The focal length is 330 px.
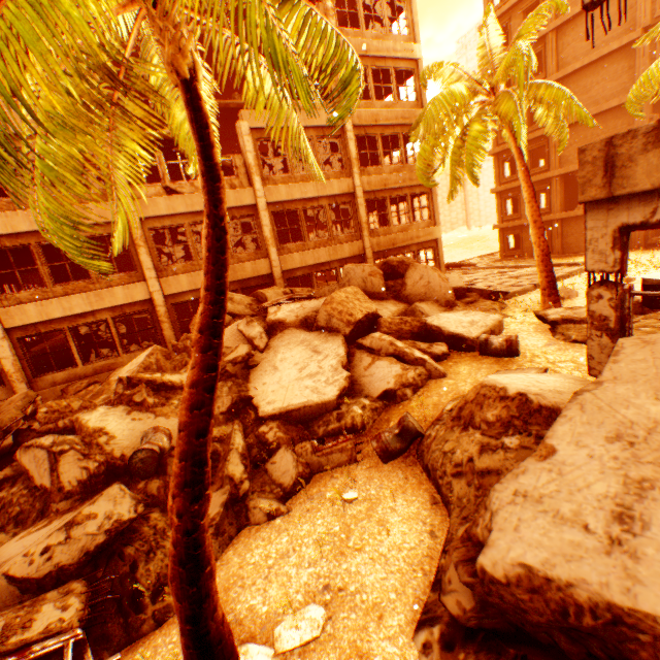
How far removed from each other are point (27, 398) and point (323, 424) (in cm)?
744

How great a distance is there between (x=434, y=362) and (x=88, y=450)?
24.3ft

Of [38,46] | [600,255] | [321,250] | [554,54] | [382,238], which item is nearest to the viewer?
[38,46]

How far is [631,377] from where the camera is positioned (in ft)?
9.59

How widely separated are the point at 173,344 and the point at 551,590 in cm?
1075

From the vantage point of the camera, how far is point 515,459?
4133 mm

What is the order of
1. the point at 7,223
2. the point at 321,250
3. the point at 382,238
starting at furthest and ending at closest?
the point at 382,238
the point at 321,250
the point at 7,223

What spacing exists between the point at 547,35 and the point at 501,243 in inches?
570

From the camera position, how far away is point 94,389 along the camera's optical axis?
411 inches

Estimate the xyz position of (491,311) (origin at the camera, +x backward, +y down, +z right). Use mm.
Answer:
(-11875, -649, 5808)

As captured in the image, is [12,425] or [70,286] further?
[70,286]

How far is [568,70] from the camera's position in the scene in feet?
72.6

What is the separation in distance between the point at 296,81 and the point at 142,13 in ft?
9.37

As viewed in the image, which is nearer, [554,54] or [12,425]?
[12,425]

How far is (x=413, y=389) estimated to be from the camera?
7.72 m

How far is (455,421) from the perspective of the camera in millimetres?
5430

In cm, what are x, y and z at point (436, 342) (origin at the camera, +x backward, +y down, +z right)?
(-895, 35, 289)

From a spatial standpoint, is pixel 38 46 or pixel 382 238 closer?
pixel 38 46

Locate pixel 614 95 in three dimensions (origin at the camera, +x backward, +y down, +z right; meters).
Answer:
(-20.77, -14.76, 17.88)

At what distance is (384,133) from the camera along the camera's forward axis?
1673 cm

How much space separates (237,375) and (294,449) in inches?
128

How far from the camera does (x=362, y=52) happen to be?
15.6 m

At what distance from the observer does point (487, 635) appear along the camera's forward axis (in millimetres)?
2775
